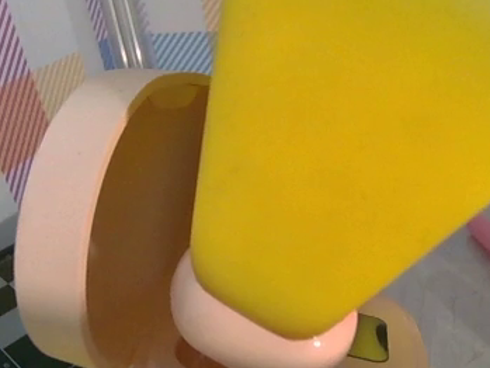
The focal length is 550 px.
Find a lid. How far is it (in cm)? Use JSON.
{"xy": [82, 290], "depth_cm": 5.5}
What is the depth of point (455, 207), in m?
0.043
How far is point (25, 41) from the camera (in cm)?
63.0
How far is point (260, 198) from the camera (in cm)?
4.7
